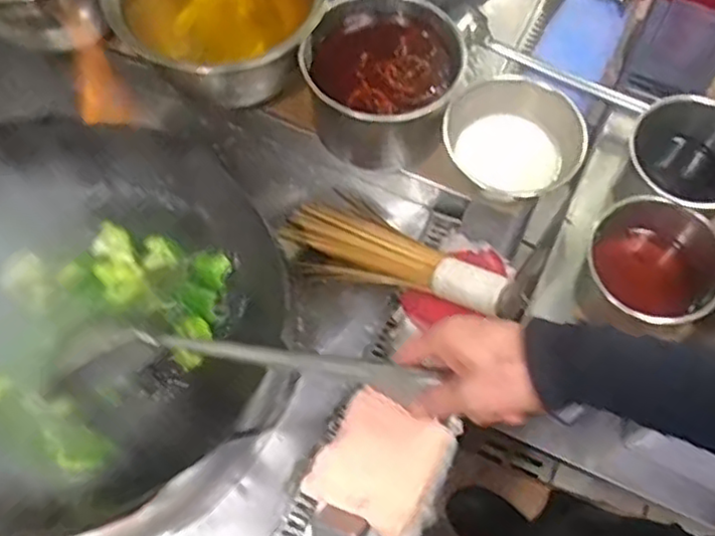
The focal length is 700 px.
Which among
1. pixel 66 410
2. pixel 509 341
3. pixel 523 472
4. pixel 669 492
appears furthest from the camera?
pixel 523 472

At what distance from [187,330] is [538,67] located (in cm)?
58.6

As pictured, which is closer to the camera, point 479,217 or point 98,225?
point 98,225

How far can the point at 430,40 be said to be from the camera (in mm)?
883

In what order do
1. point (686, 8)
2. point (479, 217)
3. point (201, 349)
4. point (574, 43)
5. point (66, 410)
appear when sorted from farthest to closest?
point (686, 8) → point (574, 43) → point (479, 217) → point (66, 410) → point (201, 349)

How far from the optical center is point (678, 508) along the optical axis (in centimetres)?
122.7

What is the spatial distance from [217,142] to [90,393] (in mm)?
401

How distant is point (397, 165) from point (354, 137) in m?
0.07

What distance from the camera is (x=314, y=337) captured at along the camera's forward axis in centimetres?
89.1

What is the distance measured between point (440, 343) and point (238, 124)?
57.6 centimetres

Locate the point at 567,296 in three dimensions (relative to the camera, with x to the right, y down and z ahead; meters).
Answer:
(0.260, 0.035, 0.854)

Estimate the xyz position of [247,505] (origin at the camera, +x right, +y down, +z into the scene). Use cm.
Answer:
(-12.8, 27.9, 81.3)

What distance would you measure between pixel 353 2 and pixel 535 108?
0.838 ft

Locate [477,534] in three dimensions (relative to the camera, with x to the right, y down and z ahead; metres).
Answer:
(0.248, 0.550, 1.408)

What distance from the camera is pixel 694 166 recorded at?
924 millimetres

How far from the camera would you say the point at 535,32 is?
1073mm

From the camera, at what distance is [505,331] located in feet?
1.66

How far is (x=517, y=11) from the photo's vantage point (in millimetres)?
1139

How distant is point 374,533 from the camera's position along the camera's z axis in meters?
0.71

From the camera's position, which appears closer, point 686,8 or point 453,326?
point 453,326

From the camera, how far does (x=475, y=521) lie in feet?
4.64

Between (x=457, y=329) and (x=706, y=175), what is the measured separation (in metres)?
0.58

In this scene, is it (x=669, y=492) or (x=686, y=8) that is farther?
(x=686, y=8)
